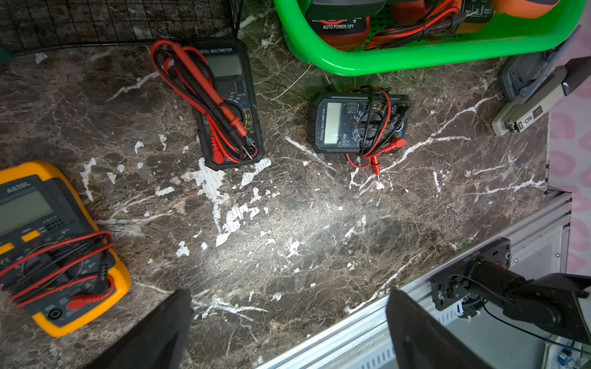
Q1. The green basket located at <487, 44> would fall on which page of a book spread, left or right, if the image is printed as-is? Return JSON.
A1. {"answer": "right"}

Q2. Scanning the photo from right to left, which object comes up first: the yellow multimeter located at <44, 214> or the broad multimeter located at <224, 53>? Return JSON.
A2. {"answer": "the broad multimeter"}

